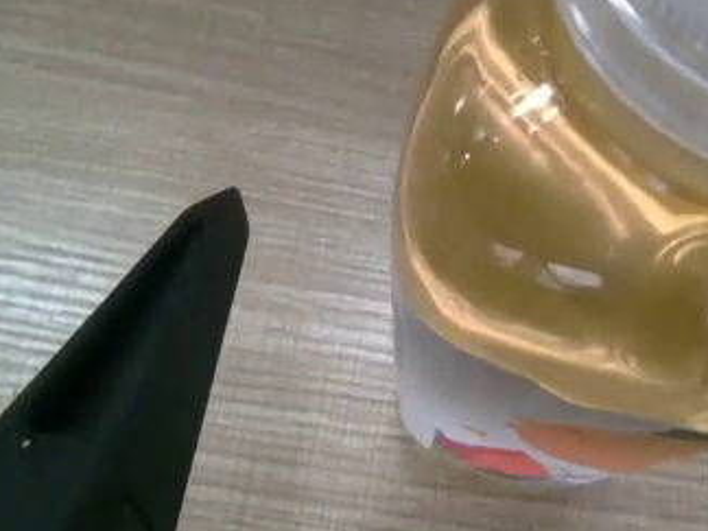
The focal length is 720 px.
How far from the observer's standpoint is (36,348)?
21.2cm

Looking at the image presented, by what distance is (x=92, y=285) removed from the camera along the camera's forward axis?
8.56 inches

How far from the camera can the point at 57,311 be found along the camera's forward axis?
215mm

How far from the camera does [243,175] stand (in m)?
0.226

